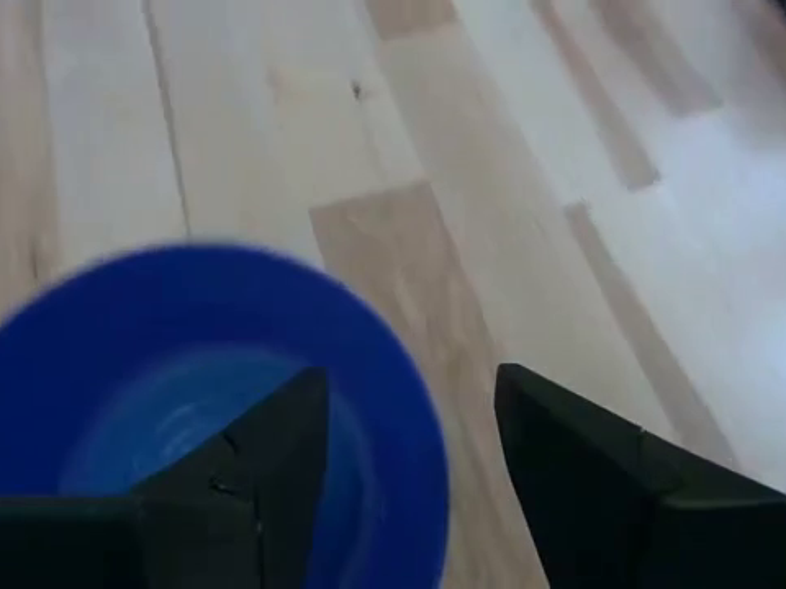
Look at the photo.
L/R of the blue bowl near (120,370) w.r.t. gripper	Left
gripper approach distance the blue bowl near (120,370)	0.039 meters
